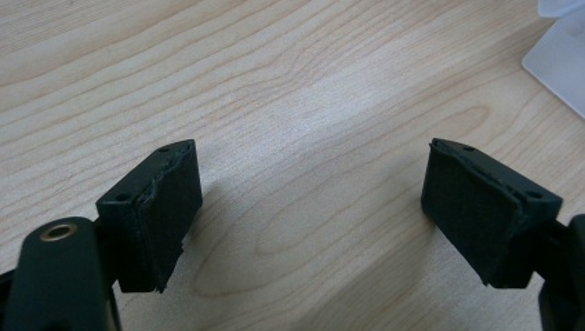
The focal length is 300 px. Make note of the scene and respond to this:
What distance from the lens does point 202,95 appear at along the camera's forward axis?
0.392 ft

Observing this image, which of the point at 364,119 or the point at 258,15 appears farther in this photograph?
the point at 258,15

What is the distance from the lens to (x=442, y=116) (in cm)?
11.7

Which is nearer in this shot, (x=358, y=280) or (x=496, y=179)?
(x=496, y=179)

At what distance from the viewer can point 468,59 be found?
0.424 ft

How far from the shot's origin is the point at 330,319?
0.087 m

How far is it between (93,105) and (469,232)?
13.5cm

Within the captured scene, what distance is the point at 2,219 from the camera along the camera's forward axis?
0.098m

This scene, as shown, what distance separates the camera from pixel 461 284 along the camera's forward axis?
0.091m

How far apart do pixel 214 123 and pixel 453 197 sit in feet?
0.276

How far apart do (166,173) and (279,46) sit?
85 mm

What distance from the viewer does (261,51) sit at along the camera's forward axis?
12.9 cm

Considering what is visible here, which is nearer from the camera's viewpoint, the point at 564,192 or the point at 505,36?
the point at 564,192

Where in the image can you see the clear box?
(562, 58)

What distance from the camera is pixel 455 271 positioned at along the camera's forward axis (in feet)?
0.306

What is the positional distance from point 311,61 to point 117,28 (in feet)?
0.293

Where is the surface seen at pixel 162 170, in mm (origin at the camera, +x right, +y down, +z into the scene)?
(-31, 1, 70)

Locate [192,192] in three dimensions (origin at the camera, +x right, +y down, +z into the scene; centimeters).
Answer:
(-2.8, 0.8, 8.5)
